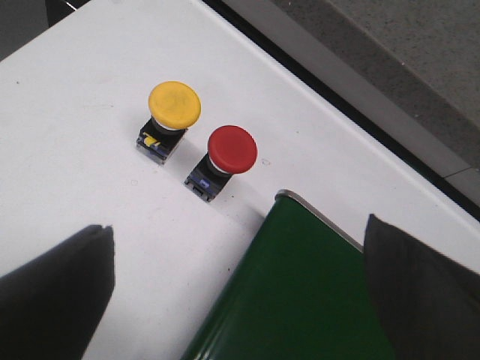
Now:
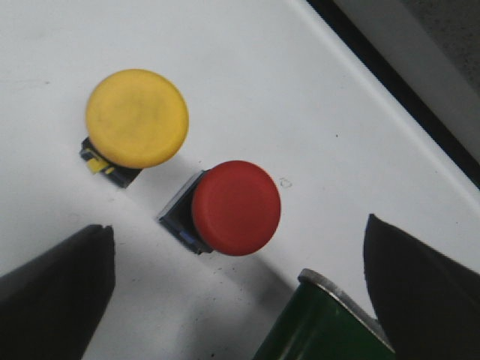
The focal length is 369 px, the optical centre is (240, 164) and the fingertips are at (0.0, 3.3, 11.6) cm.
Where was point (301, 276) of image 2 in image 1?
[277, 194]
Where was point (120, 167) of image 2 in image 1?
[165, 135]
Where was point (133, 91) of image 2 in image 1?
[171, 90]
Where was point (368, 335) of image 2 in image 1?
[323, 225]
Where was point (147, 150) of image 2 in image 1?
[181, 118]
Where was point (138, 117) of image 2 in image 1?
[175, 103]
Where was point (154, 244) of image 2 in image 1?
[184, 198]
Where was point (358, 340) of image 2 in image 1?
[317, 227]
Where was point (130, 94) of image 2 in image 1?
[170, 92]
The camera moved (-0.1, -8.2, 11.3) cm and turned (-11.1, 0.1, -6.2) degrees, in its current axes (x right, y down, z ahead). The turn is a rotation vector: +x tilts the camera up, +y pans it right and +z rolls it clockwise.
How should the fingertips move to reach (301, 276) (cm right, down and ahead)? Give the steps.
Match in image 1: (277, 194)
Lens distortion: small
With the camera's turn undone = (277, 194) rotated by (11.1, -0.1, 6.2) degrees = (277, 126)
Parallax in y = 126 - 276 = -150 px
Pixels from centre = 126 - 164 = -38 px
Depth = (focal length * move down - pixels from centre * move ahead) / parallax = (369 * (-8.2) - (-38) * 11.3) / (-150) = (-3025.8 - (-429.4)) / (-150) = -2596.4 / (-150) = 17.3 cm
Right of the camera = (x - centre x) * depth / focal length = (301 - 240) * 17.3 / 369 = 2.9 cm
Down from the camera = (y - centre y) * depth / focal length = (276 - 164) * 17.3 / 369 = 5.3 cm
Offset = (right, down, depth) - fingertips = (2.9, 5.3, 17.3) - (0.0, 3.3, 11.6) = (2.9, 2.0, 5.7) cm
Would closing now pinch that exact spot? no
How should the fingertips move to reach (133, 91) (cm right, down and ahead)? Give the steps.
Match in image 1: (171, 90)
Lens distortion: small
With the camera's turn undone = (171, 90) rotated by (11.1, -0.1, 6.2) degrees = (179, 4)
Parallax in y = 4 - 91 = -87 px
Pixels from centre = 4 - 164 = -160 px
Depth = (focal length * move down - pixels from centre * move ahead) / parallax = (369 * (-8.2) - (-160) * 11.3) / (-87) = (-3025.8 - (-1808)) / (-87) = -1217.8 / (-87) = 14.0 cm
Right of the camera = (x - centre x) * depth / focal length = (133 - 240) * 14.0 / 369 = -4.1 cm
Down from the camera = (y - centre y) * depth / focal length = (91 - 164) * 14.0 / 369 = -2.8 cm
Offset = (right, down, depth) - fingertips = (-4.1, -2.8, 14.0) - (0.0, 3.3, 11.6) = (-4.1, -6.1, 2.4) cm
Would closing now pinch that exact spot? no
